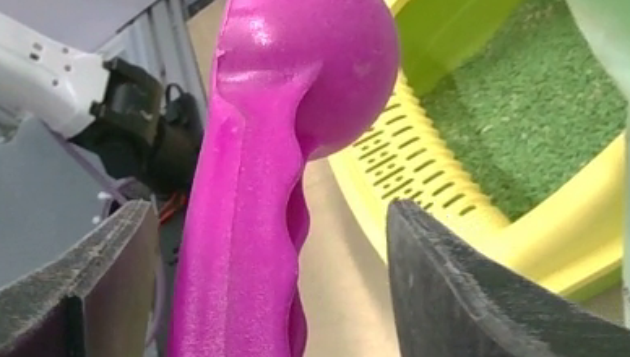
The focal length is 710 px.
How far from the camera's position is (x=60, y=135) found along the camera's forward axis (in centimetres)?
60.3

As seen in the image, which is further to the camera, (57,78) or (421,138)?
(57,78)

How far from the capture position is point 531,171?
1.695 ft

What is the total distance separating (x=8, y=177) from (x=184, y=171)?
1.135 feet

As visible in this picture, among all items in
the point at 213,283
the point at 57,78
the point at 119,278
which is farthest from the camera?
the point at 57,78

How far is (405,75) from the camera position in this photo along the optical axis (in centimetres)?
58.6

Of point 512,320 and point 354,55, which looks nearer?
point 512,320

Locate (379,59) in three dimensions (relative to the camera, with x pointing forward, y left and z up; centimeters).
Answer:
(16.9, -1.5, 2.9)

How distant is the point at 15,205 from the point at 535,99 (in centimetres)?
63.6

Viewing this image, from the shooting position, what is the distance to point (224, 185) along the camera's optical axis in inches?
5.42

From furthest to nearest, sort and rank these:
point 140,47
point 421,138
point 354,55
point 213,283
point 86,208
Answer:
point 140,47 → point 86,208 → point 421,138 → point 354,55 → point 213,283

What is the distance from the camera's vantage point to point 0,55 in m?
0.539

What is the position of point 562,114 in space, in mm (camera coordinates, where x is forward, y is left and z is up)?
(526, -181, 48)

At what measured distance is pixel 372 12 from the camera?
0.168 m

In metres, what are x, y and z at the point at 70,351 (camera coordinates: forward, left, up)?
(0.078, 0.027, -0.019)

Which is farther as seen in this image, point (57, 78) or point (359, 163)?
point (57, 78)

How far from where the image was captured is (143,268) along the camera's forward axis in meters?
0.120

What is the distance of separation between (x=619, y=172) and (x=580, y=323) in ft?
1.023

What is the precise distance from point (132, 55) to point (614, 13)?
29.25 inches

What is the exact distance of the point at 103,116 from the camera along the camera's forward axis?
589 millimetres

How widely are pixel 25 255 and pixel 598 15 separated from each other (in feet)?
2.393

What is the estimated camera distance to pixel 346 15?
16.3cm

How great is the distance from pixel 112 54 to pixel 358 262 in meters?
0.505
